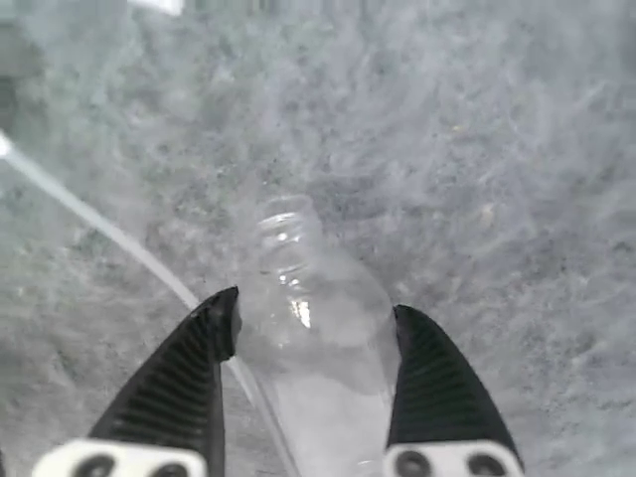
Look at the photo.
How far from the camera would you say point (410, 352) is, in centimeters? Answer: 10.9 centimeters
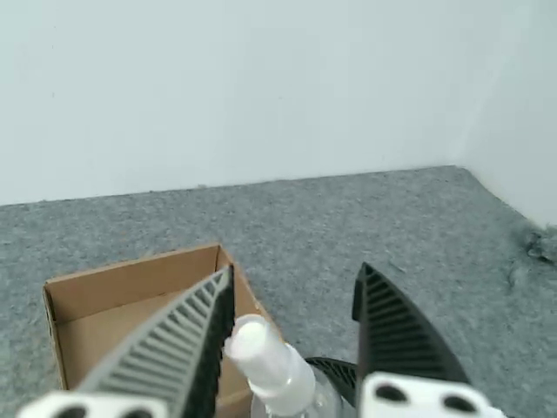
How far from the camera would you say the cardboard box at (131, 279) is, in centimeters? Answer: 37.4 centimeters
